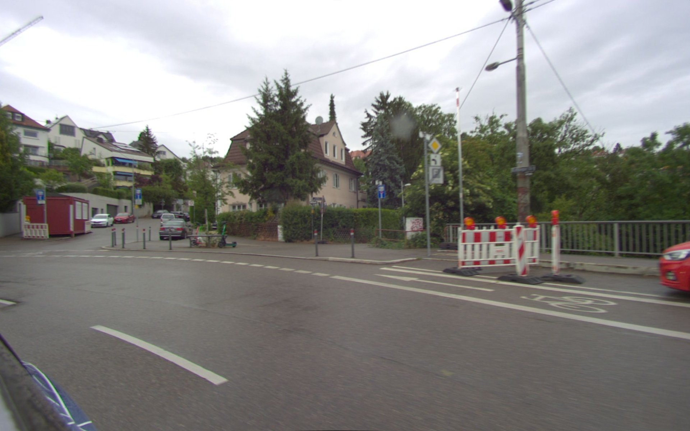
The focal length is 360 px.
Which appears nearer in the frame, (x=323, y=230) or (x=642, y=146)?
(x=323, y=230)

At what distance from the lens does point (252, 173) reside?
27.8 m

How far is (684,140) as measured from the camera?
84.2ft

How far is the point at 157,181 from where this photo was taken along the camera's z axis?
2728 inches

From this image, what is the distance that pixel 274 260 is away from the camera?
1205 centimetres

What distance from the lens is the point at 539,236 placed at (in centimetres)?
883

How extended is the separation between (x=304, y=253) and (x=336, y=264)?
345cm

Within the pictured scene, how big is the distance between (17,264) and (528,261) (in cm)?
1582

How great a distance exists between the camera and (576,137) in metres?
29.1

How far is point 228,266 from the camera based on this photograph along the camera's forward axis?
1085 cm

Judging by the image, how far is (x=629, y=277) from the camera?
25.1ft

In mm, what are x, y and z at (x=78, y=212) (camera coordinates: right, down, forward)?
(-21468, -126, 29434)

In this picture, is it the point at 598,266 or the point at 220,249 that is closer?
the point at 598,266

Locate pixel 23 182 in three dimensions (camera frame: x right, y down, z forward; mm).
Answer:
(-26295, -2555, 29809)

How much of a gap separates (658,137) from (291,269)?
3016 cm

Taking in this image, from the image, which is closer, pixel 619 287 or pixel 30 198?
pixel 619 287

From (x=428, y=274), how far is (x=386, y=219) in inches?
819

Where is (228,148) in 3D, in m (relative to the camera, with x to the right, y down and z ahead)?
(-11.27, -6.47, 36.29)

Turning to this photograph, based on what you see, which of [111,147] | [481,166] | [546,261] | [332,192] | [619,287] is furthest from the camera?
[111,147]

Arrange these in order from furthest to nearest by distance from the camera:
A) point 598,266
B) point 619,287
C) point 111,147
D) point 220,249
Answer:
1. point 111,147
2. point 220,249
3. point 598,266
4. point 619,287

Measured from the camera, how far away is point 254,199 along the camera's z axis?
27.8 meters

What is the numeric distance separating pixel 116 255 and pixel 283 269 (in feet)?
28.9

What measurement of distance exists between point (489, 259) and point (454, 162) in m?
8.68
